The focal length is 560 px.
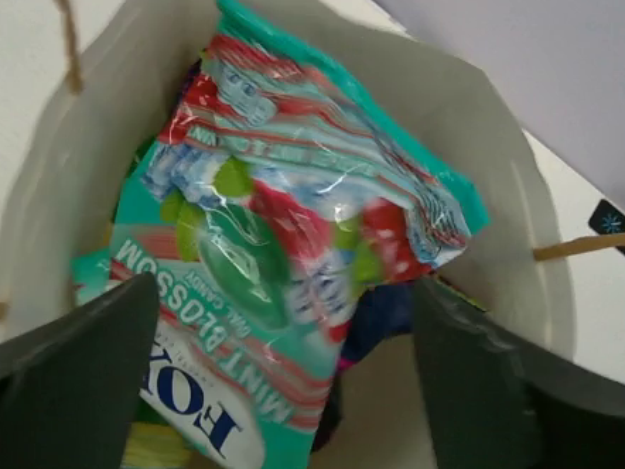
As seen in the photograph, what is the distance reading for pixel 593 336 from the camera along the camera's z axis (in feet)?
1.597

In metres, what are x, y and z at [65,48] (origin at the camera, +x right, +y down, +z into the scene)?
(-0.197, -0.149, 0.436)

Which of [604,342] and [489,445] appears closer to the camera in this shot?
[489,445]

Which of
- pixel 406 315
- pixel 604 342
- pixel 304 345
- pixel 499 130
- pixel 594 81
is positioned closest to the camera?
pixel 304 345

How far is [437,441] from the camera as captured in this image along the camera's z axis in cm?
12.2

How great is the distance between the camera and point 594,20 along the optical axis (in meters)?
0.393

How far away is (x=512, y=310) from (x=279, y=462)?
4.45 inches

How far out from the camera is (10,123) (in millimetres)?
420

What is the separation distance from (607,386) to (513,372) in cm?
1.2

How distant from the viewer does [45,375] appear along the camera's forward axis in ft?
0.278

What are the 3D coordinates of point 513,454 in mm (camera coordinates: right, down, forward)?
(29, 31, 79)

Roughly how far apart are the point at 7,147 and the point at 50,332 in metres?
0.376

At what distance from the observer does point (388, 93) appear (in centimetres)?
23.6

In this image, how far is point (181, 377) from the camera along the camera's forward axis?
0.202 m

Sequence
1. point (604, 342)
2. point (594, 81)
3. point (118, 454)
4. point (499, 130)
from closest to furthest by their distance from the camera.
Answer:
point (118, 454) → point (499, 130) → point (594, 81) → point (604, 342)

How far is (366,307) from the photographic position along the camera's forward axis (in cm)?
24.1

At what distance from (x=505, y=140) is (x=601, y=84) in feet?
0.896

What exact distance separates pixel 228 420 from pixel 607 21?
1.227 ft

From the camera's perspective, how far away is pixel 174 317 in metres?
0.199

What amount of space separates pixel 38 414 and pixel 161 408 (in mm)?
126

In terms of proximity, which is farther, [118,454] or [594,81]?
[594,81]

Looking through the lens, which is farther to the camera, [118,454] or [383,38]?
[383,38]

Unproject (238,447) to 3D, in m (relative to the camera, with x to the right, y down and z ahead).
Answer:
(-0.027, 0.077, 0.202)
